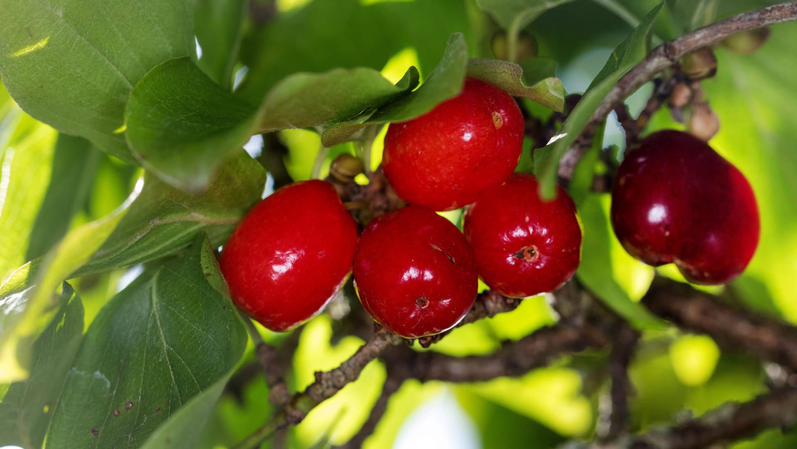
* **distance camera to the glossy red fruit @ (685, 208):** 0.095 m
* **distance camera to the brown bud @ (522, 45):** 0.120 m
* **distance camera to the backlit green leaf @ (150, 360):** 0.088 m
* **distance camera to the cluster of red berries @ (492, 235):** 0.087 m
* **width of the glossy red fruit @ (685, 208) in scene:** 0.015 m
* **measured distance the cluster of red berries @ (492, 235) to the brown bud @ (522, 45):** 0.043 m
